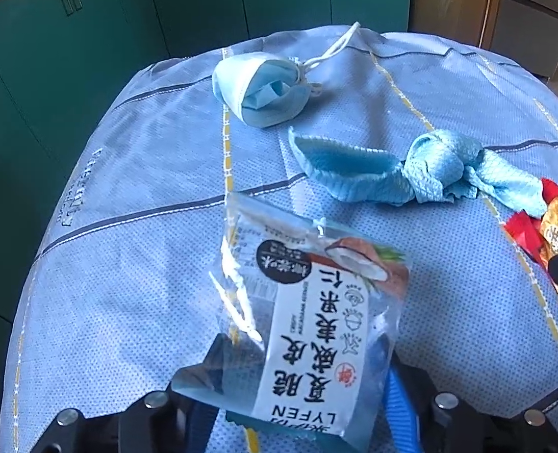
Of the blue tablecloth at (124, 240) and pixel (385, 81), nearest the camera position is the blue tablecloth at (124, 240).
Of pixel (505, 283) and the balled blue face mask at (261, 86), nearest the camera position is pixel (505, 283).
Of pixel (493, 207) and pixel (247, 286), nearest the camera position is pixel (247, 286).
Of pixel (119, 37) and pixel (95, 247), nearest the camera position is pixel (95, 247).
The distance from the blue tablecloth at (124, 240) to the balled blue face mask at (261, 86) is 0.13 metres.
The vector from pixel (215, 98) to pixel (493, 207) has a length of 0.24 metres.
Pixel (247, 286) and pixel (119, 37) are 1.22 metres apart.
From the lens, pixel (215, 98) is about 0.26 metres away.
